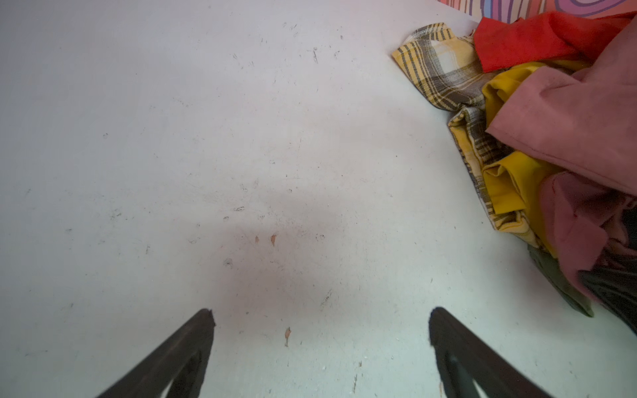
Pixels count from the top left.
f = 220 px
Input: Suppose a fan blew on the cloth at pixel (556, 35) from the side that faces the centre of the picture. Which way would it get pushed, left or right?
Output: right
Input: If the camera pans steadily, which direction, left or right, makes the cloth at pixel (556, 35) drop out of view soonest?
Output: left
